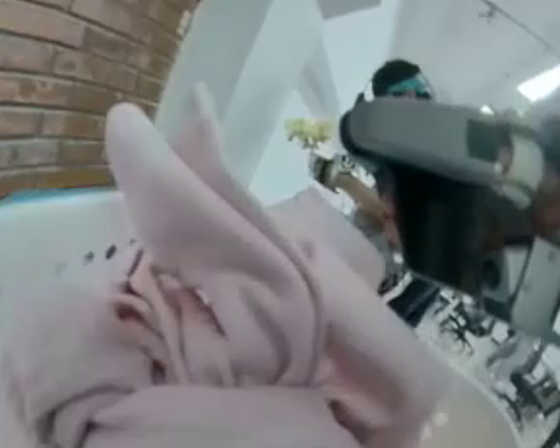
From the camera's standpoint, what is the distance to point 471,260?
0.165m

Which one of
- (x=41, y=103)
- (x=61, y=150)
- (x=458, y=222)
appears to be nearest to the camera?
(x=458, y=222)

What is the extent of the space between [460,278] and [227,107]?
70.6cm

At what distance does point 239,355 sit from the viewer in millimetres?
71

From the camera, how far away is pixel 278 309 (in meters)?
0.078

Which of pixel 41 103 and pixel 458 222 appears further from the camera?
pixel 41 103

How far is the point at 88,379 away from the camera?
0.172ft

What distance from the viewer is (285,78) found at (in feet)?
3.229

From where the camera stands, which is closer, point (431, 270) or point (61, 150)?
point (431, 270)

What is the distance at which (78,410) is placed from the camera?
0.048 metres

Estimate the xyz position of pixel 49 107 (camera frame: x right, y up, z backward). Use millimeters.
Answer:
(-412, 254, -461)

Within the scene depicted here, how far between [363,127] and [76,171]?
2.189ft

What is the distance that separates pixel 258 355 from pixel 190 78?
0.841 meters

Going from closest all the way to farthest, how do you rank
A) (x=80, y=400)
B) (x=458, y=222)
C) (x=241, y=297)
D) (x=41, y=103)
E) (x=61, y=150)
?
(x=80, y=400) < (x=241, y=297) < (x=458, y=222) < (x=41, y=103) < (x=61, y=150)

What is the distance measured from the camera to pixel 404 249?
186 mm

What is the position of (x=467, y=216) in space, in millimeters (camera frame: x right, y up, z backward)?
(101, 9, -157)

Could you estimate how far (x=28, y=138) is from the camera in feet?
1.439

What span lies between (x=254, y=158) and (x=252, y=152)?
50mm

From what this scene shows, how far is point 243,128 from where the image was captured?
889mm

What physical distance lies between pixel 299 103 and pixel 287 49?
4.235ft

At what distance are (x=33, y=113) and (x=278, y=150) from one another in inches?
41.47

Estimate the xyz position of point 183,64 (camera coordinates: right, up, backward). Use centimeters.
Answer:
(-23.4, 43.9, -76.3)

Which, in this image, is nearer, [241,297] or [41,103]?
[241,297]
